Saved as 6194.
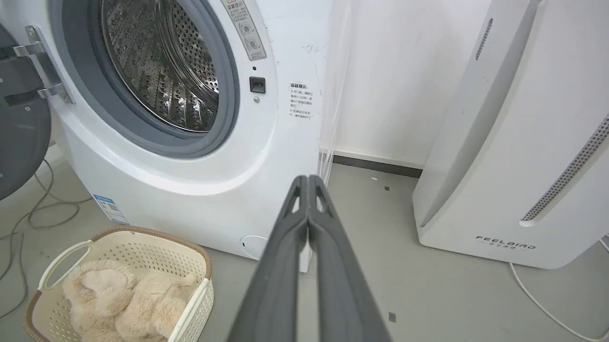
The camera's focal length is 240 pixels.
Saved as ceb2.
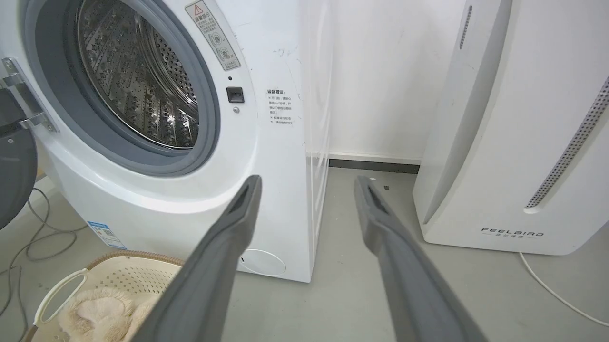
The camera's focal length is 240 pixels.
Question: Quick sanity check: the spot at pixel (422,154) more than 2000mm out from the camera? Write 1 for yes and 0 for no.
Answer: 0

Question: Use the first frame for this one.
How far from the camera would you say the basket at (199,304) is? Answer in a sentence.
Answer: The range from the camera to the basket at (199,304) is 412mm.

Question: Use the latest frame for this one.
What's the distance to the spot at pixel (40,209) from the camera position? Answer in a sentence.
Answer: The z-distance from the camera to the spot at pixel (40,209) is 831mm.

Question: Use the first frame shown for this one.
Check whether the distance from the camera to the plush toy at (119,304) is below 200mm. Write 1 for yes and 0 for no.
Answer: 0

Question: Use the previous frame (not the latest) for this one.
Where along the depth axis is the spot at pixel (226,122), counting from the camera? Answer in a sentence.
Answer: From the lens, the spot at pixel (226,122) is about 381mm away.

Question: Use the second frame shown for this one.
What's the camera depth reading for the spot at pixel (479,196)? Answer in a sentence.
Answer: The distance from the camera to the spot at pixel (479,196) is 508mm.

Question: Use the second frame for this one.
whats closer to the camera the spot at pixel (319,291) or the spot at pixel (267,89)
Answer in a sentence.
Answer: Between the spot at pixel (319,291) and the spot at pixel (267,89), the lens is nearest to the spot at pixel (267,89).

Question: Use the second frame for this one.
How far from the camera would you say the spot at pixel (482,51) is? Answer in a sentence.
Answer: The spot at pixel (482,51) is at a depth of 393mm.

